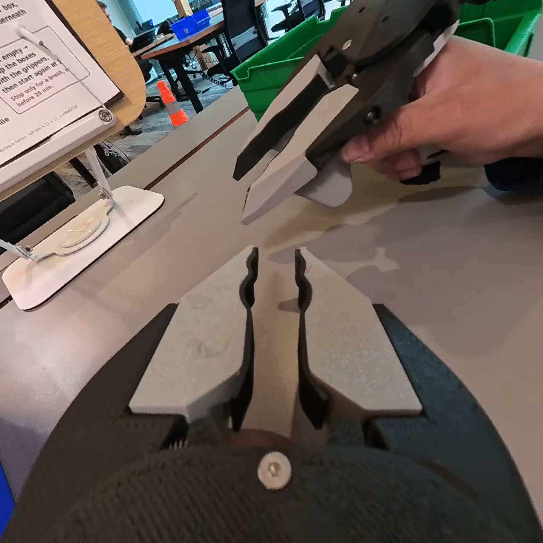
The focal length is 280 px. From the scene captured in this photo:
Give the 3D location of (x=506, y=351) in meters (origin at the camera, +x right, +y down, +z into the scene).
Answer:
(0.129, 0.044, 0.150)

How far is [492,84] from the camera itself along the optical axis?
0.152m

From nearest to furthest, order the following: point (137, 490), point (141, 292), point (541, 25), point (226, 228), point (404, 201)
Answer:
point (137, 490) < point (404, 201) < point (141, 292) < point (226, 228) < point (541, 25)

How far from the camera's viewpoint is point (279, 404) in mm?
172

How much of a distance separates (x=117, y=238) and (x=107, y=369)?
13.87 inches

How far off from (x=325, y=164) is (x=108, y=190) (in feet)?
1.300

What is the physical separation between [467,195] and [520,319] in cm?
12.1

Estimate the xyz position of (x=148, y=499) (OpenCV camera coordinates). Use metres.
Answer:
(-0.020, 0.038, 0.046)

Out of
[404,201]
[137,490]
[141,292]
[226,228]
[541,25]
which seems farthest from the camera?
[541,25]

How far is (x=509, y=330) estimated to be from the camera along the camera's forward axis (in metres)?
0.156

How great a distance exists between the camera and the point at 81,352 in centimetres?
26.1

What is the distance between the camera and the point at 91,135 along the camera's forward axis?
0.303m

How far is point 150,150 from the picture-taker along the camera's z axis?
2.005 feet

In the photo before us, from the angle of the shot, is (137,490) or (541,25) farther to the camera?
(541,25)

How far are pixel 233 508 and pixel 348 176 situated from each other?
18.4cm

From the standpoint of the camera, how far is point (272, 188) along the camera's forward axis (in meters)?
0.173

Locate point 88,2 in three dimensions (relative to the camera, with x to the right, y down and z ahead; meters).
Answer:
(-0.188, -0.277, 0.298)

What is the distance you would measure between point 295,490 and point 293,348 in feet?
0.486

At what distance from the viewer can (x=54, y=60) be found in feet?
0.930

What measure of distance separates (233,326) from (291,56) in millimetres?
490

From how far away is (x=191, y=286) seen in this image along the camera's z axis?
273mm

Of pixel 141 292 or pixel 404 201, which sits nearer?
pixel 404 201
